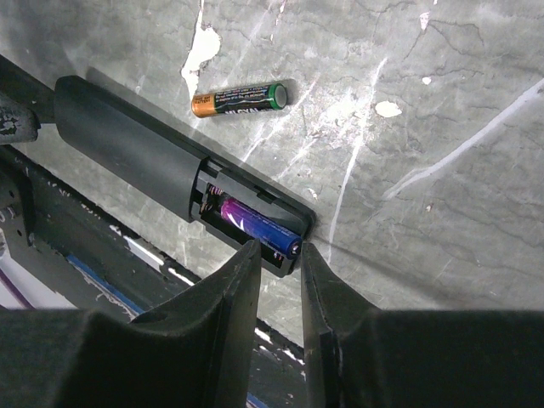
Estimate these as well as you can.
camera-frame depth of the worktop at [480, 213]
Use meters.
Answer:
0.120 meters
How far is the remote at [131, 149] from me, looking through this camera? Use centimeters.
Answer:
18.6 centimeters
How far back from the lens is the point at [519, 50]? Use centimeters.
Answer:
9.7 centimeters
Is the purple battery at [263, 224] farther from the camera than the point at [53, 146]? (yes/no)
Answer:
no
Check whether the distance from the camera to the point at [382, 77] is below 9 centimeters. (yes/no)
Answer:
no
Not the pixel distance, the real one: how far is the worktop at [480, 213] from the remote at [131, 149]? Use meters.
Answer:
0.157 meters
